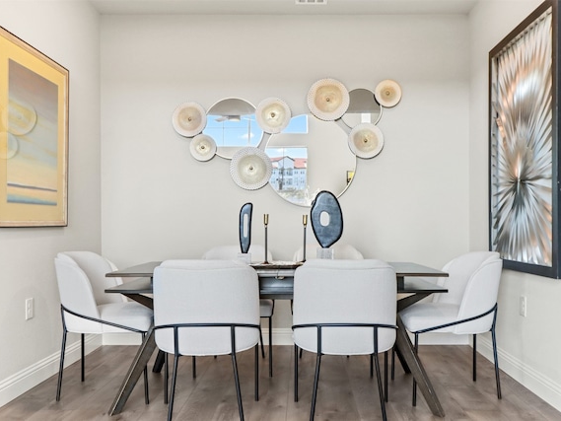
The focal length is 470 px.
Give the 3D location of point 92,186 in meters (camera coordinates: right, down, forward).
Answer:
(-1.46, -0.18, 3.68)

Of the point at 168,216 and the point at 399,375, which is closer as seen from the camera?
the point at 399,375

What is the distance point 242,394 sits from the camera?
263 centimetres

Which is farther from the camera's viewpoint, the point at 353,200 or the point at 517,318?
the point at 353,200

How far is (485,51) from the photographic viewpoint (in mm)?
3476

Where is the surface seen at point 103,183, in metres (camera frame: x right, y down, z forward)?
(-1.44, -0.22, 3.84)

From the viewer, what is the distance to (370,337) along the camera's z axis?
83.1 inches

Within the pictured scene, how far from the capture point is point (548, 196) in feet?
8.31

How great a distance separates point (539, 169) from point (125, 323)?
2.42 m

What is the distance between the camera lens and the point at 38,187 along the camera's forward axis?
9.43ft

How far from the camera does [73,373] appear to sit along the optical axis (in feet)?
10.0

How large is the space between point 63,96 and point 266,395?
234cm

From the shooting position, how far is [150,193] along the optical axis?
384 centimetres

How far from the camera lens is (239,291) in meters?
2.07

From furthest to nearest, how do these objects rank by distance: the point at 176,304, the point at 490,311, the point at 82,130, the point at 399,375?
the point at 82,130
the point at 399,375
the point at 490,311
the point at 176,304

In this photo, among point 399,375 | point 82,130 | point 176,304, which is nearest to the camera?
point 176,304

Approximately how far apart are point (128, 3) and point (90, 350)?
2.66 m

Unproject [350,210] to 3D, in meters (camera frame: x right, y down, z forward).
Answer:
(0.56, 0.00, 3.78)

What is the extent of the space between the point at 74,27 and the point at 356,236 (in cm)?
261

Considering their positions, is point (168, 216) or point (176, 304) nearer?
point (176, 304)

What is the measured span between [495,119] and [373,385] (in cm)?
199

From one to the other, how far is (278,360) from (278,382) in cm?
47

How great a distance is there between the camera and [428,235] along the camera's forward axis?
149 inches
